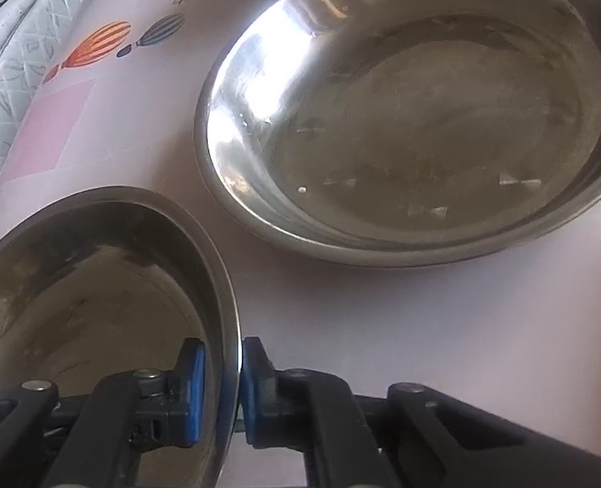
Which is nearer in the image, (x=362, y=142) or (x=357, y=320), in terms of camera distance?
(x=357, y=320)

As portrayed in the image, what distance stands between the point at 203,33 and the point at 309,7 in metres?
0.123

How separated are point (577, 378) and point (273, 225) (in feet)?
0.365

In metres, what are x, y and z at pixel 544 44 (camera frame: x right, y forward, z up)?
(0.111, 0.191, 0.085)

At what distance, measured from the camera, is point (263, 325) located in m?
0.182

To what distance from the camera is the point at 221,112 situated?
0.695ft

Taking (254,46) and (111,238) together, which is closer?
(111,238)

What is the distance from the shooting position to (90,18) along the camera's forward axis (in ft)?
1.450

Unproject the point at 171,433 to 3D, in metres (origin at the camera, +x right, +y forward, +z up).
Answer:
(-0.024, 0.092, -0.037)

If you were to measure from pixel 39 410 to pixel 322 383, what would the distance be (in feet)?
0.174

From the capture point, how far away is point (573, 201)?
0.127 meters

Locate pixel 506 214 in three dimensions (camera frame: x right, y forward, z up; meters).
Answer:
(0.071, 0.163, 0.009)

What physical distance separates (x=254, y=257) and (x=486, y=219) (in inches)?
3.56

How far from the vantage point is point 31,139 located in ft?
1.145

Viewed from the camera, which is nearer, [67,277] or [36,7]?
[67,277]

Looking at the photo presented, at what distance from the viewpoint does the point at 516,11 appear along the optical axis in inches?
8.07

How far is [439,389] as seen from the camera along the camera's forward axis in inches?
5.71

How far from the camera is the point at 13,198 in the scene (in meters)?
0.308

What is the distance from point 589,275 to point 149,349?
0.154 metres

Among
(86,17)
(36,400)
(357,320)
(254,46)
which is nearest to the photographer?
(36,400)

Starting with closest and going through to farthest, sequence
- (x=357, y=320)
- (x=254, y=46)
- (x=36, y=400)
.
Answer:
(x=36, y=400) < (x=357, y=320) < (x=254, y=46)

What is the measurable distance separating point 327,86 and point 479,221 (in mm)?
101

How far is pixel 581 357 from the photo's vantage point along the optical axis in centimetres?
13.2
